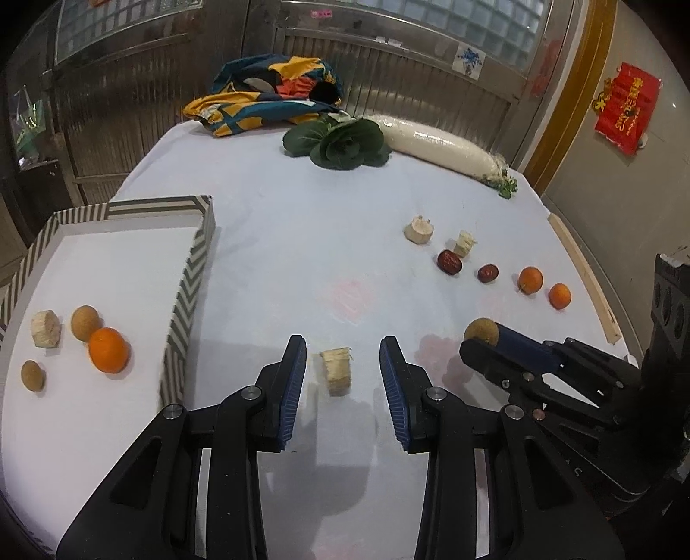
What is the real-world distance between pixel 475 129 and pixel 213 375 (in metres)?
0.786

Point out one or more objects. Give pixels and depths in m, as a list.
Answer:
- striped tray (190,276): 0.167 m
- pale cut chunk (337,371): 0.153 m

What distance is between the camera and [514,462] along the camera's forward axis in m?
0.045

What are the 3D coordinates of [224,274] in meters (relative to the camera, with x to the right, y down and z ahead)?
(-0.098, -0.006, 0.207)

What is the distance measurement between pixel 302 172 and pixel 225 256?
0.176m

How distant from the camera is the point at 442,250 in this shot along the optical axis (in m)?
0.260

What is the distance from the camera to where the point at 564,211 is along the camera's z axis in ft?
1.826

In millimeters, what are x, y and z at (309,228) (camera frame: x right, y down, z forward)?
(-32, -53, 262)

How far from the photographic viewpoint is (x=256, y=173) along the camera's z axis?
0.316 meters

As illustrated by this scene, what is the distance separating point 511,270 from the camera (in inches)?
11.56

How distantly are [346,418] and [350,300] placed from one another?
0.095m

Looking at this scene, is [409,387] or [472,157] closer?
[409,387]

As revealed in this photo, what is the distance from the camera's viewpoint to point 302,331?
0.621 ft

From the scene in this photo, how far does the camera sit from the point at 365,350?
18.9 cm

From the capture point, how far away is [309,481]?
0.124 m

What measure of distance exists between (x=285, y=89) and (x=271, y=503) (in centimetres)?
61.7

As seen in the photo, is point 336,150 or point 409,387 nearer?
point 409,387

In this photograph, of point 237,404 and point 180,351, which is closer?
point 237,404
